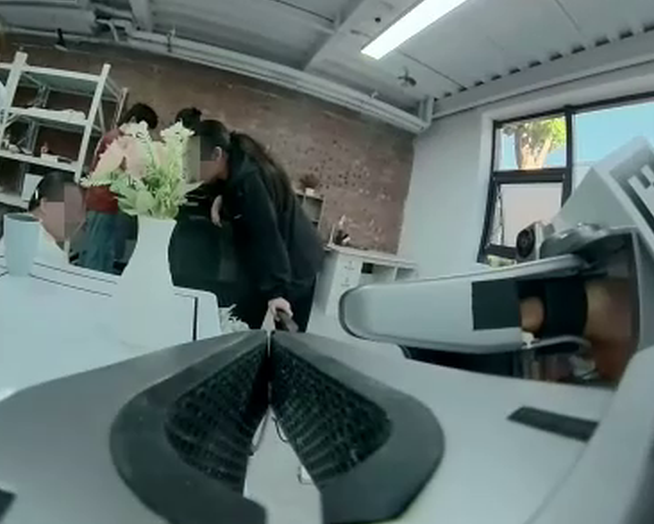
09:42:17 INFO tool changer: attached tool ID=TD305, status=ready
<question>How far does the spot at [467, 81] lie from the point of view of this shot?</question>
<answer>2.57 m</answer>
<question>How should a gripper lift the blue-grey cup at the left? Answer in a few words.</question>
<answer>Gently by its sides, kept upright</answer>
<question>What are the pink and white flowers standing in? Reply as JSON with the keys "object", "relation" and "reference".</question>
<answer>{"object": "flowers", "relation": "in", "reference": "white vase"}</answer>
<question>Of the spot at [259, 31] and the vase at [147, 276], which lies nearer to the camera?</question>
<answer>The vase at [147, 276]</answer>
<question>How far back from the lens is the spot at [422, 43]?</question>
<answer>2.06 m</answer>
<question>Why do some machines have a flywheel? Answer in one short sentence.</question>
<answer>A flywheel stores rotational energy and helps keep the machine's speed steady.</answer>
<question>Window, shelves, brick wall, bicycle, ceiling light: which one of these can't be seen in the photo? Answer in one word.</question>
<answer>Bicycle</answer>
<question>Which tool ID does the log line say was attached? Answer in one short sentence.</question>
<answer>The attached tool ID is TD305.</answer>
